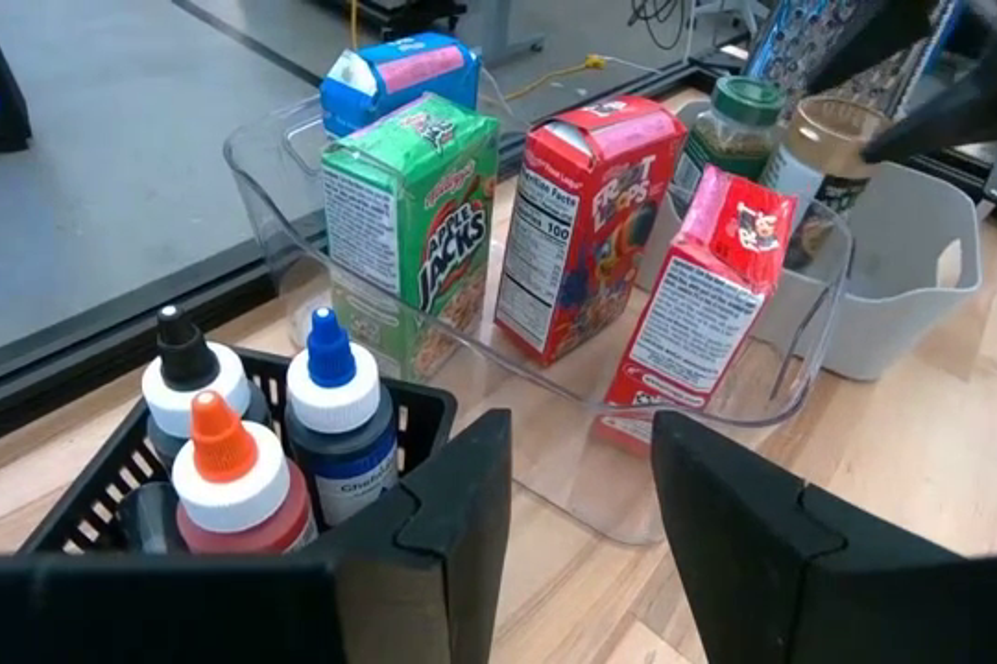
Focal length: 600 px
Does dragging the small red-capped bottle near (244, 508) rightward take it away from the middle of the image?
Answer:
No
Annotating this image, I draw a line starting at the small red-capped bottle near (244, 508) and ending at the gripper. Does it head left or right?
Answer:
Right
